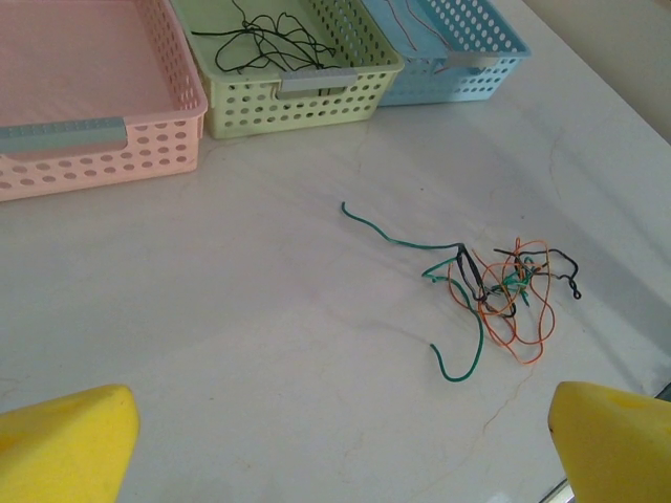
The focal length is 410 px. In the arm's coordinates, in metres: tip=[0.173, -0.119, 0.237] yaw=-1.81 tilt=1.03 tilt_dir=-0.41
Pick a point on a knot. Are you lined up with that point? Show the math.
Knot: at (503, 284)
Spot straight below the gripper: (252, 474)
Offset right in the image ≈ 0.234 m
Offset up in the image ≈ 0.171 m
Image right, in the arm's axes = (cos(yaw), sin(yaw)) = (cos(-1.81), sin(-1.81)) = (-0.237, -0.972)
Image up, in the arm's axes = (-sin(yaw), cos(yaw)) = (0.972, -0.237)
Move = offset right · image right + offset up · image up = 0.234 · (-0.237, -0.972) + 0.171 · (0.972, -0.237) = (0.111, -0.268) m
New position = tip + move = (0.173, -0.119) + (0.111, -0.268) = (0.284, -0.387) m
Distance to move = √(0.111² + (-0.268)²) = 0.290 m
Lined up (within 0.02 m)? 0.290 ≥ 0.02, so no
